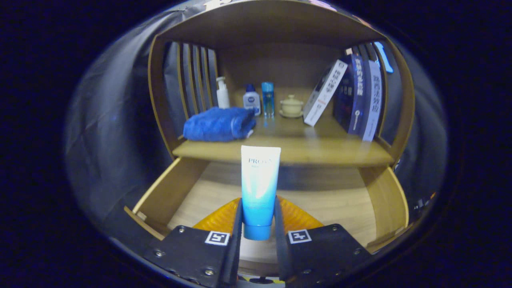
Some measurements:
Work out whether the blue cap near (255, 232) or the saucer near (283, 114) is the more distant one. The saucer, it's more distant.
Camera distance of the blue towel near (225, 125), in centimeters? Close to 26.8 centimeters.
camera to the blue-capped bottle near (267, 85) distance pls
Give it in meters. Its depth is about 0.373 meters.
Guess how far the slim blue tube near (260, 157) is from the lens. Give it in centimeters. Around 11.8 centimeters.
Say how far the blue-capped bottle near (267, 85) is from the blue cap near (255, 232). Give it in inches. It's about 16.7 inches.
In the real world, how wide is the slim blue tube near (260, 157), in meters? It's about 0.034 meters across.
